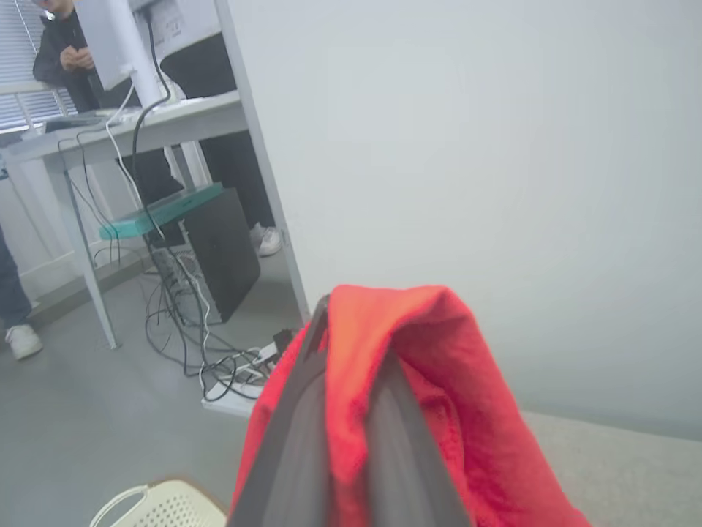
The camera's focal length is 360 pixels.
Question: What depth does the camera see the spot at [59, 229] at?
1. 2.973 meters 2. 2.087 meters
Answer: 2

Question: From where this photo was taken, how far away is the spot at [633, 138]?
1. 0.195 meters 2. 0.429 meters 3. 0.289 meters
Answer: 2

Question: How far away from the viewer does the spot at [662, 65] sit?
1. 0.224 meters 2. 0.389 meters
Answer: 2

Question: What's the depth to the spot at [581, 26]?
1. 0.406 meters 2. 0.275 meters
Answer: 1

